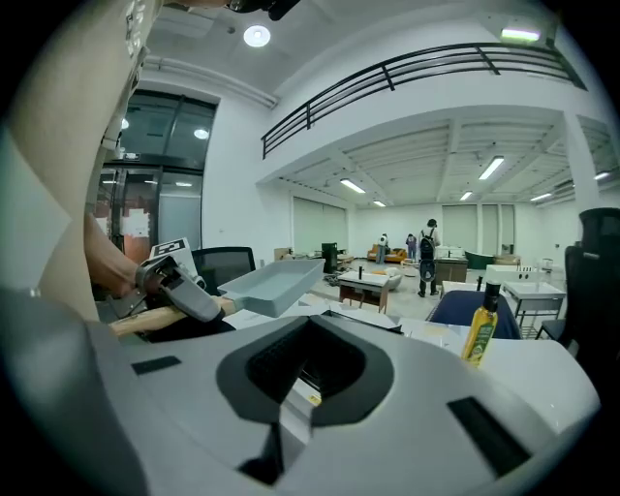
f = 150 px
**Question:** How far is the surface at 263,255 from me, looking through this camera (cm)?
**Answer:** About 364.1 cm

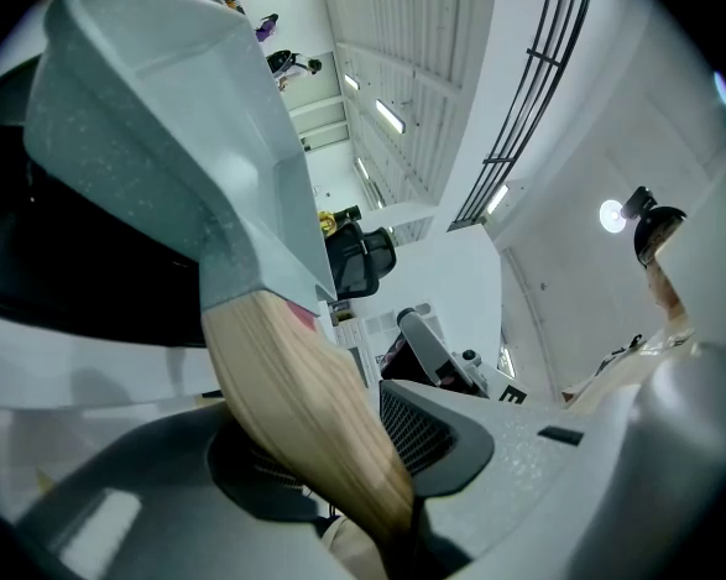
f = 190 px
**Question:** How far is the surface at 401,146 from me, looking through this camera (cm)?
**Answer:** About 335.4 cm

